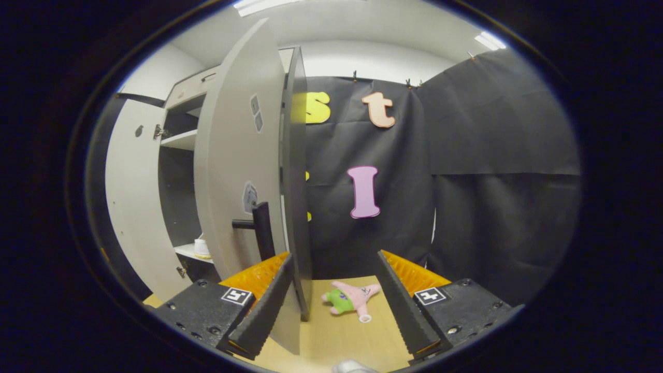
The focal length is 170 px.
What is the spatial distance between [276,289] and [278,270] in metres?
0.025

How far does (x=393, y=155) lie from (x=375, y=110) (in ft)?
1.128

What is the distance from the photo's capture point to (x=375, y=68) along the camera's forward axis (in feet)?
2.950

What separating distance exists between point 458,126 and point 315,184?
0.859 meters

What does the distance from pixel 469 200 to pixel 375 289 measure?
65.0 cm

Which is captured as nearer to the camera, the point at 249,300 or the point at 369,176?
the point at 249,300

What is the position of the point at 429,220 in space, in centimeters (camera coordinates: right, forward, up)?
(58.9, 88.3, -20.7)

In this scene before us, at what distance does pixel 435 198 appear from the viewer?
846 millimetres

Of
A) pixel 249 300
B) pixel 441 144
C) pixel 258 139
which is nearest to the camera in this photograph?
pixel 249 300

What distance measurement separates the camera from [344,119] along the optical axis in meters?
0.907

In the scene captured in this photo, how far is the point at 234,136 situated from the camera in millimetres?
149

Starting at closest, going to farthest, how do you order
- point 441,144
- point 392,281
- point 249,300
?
1. point 249,300
2. point 392,281
3. point 441,144

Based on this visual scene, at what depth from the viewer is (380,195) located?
35.58 inches

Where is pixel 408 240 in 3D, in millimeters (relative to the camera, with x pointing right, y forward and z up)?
(462, 904, -348)

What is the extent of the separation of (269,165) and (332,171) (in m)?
0.641

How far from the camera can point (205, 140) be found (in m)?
0.102

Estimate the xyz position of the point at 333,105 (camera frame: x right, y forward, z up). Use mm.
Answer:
(5, 908, 596)

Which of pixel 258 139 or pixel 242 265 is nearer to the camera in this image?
pixel 242 265

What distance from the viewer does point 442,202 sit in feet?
2.589

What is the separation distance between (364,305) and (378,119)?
1095 mm

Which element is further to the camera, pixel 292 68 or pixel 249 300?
pixel 292 68

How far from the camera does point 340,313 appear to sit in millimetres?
501

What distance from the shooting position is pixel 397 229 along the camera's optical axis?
0.905m
